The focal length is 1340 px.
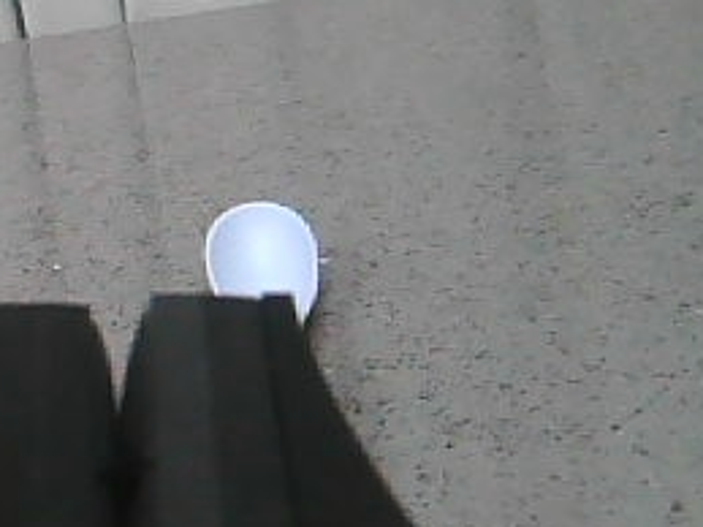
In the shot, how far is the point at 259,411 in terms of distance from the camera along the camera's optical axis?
0.096 meters

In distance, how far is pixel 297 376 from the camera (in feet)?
0.331

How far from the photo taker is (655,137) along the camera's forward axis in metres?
0.540

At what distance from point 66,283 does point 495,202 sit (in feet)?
0.514

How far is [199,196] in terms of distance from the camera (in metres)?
0.530

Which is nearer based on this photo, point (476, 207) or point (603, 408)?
point (603, 408)

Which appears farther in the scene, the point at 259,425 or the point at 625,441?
the point at 625,441

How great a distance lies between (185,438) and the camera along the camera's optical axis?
0.092m

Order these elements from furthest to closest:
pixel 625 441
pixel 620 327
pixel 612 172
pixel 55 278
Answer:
pixel 612 172
pixel 55 278
pixel 620 327
pixel 625 441

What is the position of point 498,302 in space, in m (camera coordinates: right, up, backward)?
(0.044, -0.011, -0.435)

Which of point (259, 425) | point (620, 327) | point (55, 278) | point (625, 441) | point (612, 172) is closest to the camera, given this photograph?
point (259, 425)

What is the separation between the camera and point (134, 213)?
1.715ft

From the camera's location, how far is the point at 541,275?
0.449 m

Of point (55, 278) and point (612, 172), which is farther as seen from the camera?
point (612, 172)

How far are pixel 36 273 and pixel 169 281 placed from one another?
53 millimetres

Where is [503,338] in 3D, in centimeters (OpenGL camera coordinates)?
(4.3, -2.1, -41.6)

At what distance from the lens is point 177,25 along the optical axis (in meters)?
0.753

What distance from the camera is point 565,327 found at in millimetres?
420

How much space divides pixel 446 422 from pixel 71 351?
28.3 centimetres

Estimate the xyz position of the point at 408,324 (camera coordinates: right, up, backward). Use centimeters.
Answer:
(1.7, -1.8, -42.9)

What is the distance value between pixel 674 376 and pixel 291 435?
312 mm

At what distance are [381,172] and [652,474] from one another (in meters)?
0.207
